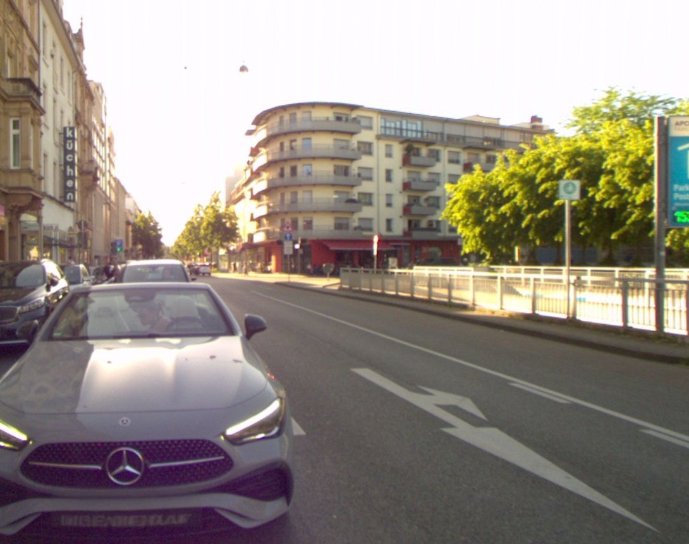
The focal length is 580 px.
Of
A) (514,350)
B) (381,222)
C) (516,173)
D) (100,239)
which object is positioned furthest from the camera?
(381,222)

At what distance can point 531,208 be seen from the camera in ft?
109

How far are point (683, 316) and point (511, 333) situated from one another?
346 centimetres

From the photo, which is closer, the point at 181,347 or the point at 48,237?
the point at 181,347

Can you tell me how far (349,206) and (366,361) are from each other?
5426 cm

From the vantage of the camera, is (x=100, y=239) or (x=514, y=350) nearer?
(x=514, y=350)

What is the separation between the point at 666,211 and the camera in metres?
12.4

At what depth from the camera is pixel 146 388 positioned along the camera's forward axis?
128 inches

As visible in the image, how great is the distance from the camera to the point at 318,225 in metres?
62.9

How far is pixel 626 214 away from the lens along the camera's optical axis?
99.0 feet

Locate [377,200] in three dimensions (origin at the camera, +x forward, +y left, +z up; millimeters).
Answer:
(67865, -2794, 7937)

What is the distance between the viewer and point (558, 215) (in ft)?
107

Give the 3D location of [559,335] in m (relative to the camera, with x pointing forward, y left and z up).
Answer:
(13.74, -4.10, -1.29)

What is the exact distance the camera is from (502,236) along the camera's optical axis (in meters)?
36.1

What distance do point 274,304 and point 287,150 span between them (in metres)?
43.7

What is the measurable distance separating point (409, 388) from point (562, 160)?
26.2m

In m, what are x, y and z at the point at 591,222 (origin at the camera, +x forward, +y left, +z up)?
(31.09, -10.56, 2.29)

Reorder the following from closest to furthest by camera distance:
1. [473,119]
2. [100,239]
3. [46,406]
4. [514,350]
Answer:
[46,406] < [514,350] < [100,239] < [473,119]

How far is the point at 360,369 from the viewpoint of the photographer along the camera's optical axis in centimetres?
901

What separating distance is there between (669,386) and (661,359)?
6.58 ft

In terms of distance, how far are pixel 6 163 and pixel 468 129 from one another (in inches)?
2533

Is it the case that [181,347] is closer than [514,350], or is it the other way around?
[181,347]

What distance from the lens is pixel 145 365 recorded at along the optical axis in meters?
3.81
